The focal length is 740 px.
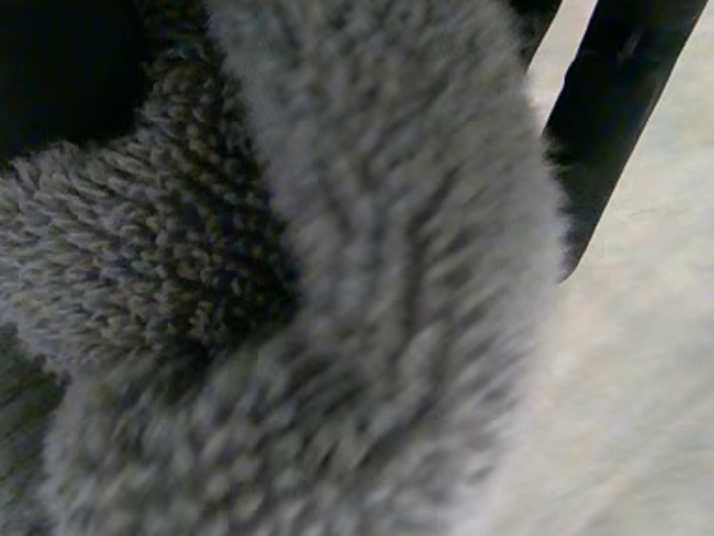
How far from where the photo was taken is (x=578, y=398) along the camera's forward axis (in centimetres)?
60.0

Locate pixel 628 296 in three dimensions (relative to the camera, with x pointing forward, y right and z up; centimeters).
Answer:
(61.0, 21.9, -2.3)

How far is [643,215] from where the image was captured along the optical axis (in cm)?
62.0

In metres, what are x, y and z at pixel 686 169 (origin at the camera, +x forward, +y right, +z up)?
(0.622, 0.271, 0.082)

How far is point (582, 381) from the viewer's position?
1.977 ft

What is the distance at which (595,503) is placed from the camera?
573mm

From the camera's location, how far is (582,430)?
0.593 metres

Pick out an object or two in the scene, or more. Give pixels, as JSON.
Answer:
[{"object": "grey towel", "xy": [281, 307]}]

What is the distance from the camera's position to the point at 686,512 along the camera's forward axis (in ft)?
1.785

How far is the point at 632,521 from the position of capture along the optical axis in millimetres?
558

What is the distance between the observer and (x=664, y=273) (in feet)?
1.984
